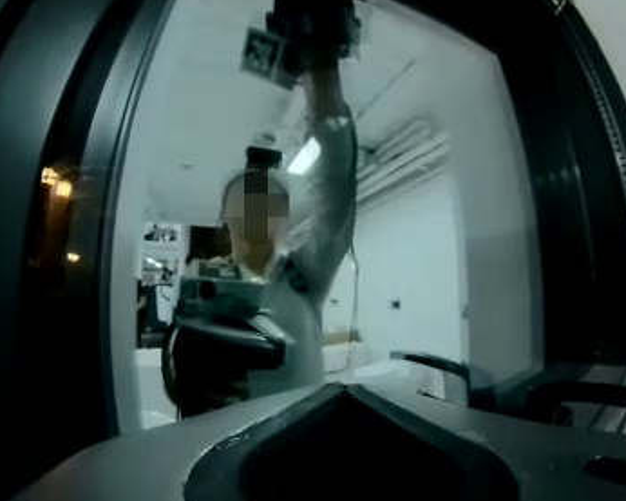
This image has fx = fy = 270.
### At what distance from the camera does the spot at pixel (422, 301) appear? (in meters)
2.65m.

### Quick one: how much further out is the spot at pixel (375, 109) than the spot at pixel (190, 35)? (in meters)
0.72m.

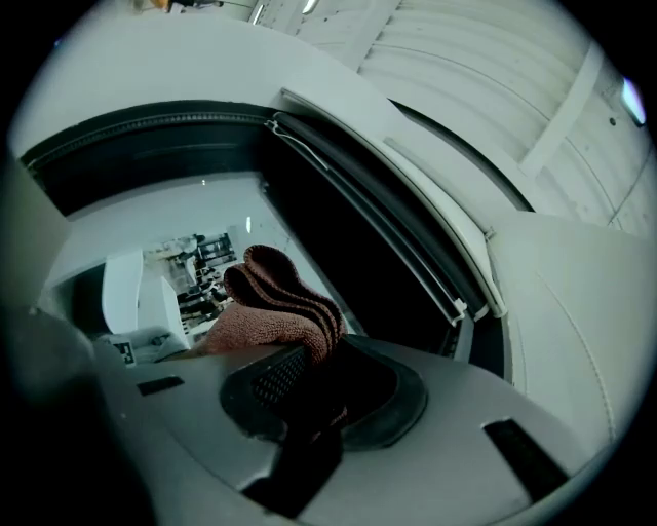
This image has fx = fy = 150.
### At what distance from the camera does the cloth at (273, 307) appear? (in meters)
0.10m.

### Quick one: how much further out is the spot at pixel (449, 241) than the spot at pixel (227, 334)? (in meters)
0.09m.

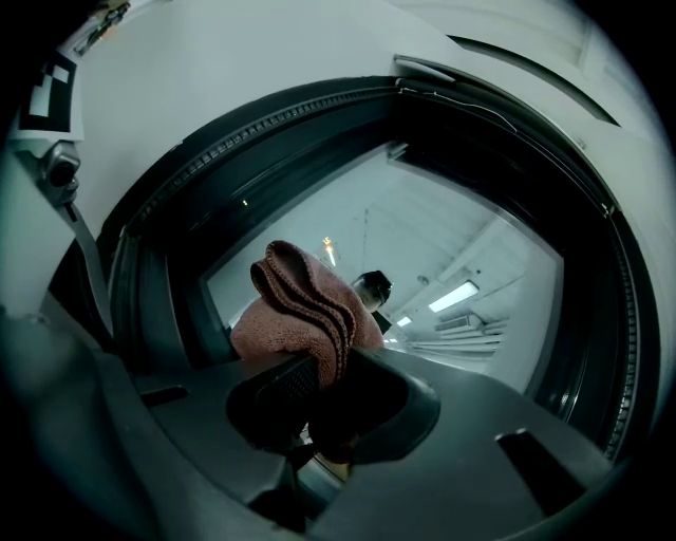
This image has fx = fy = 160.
### At what distance from the camera does the cloth at (300, 300) appear? (in meters)
0.10m.

### Quick one: how much further out is the spot at pixel (223, 178) than the spot at pixel (306, 314)? (in meters)
0.12m.

